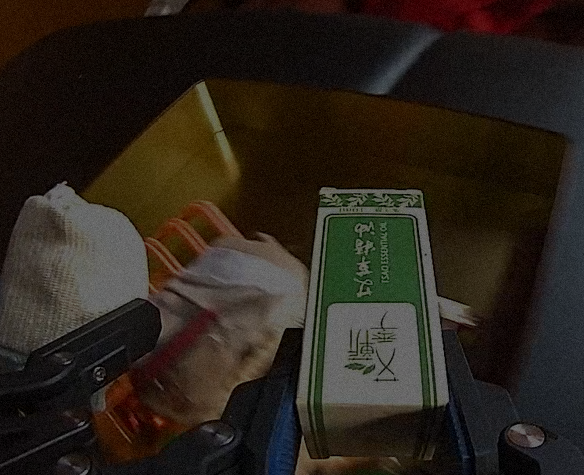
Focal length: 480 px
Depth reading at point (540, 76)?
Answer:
roughly 14.1 inches
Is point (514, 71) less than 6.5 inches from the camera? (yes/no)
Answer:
no
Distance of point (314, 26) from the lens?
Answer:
roughly 20.4 inches
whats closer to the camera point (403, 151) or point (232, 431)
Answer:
point (232, 431)
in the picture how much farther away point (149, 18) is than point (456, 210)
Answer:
roughly 17.2 inches
